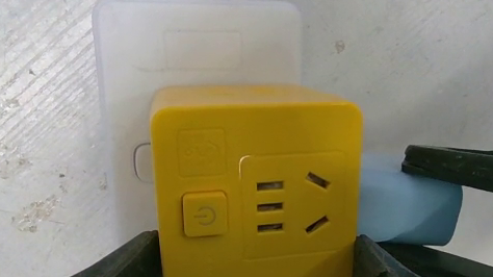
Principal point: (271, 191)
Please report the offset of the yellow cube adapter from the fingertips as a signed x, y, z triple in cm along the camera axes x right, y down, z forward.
(0.1, -2.9, -2.6)
